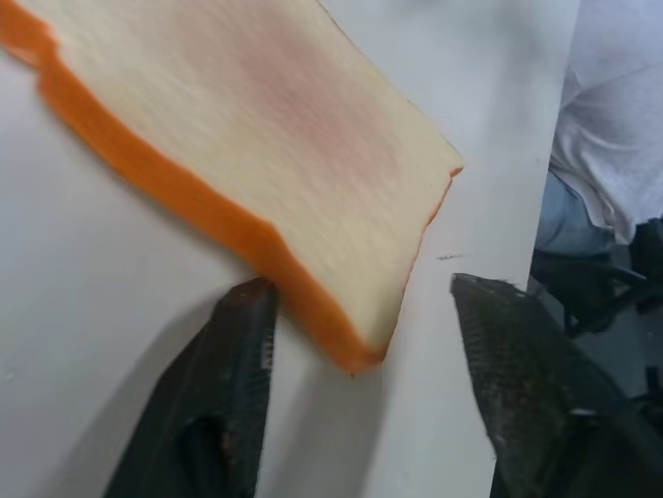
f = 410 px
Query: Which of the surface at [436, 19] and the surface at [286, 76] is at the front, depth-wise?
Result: The surface at [286, 76].
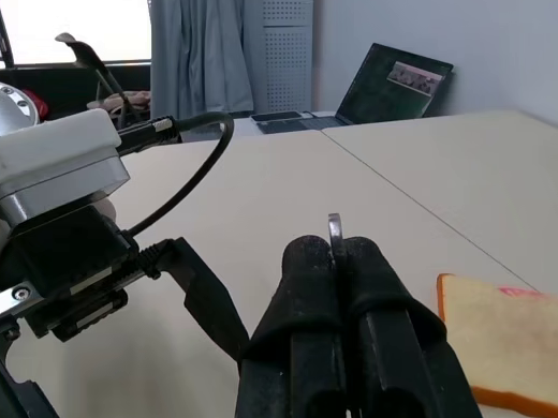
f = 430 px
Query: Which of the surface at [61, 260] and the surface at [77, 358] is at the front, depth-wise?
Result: The surface at [61, 260].
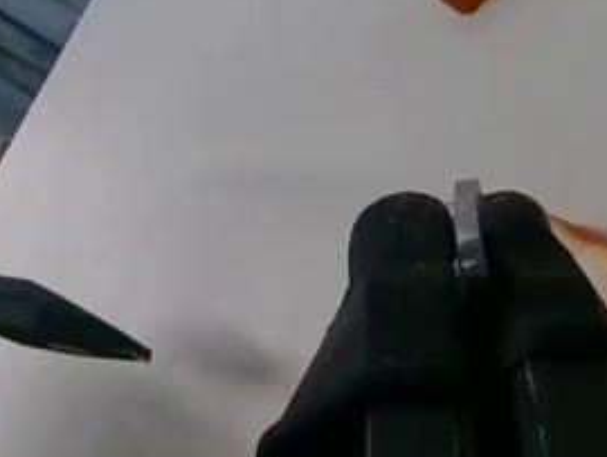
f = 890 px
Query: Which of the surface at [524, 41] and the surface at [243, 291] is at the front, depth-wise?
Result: The surface at [524, 41].
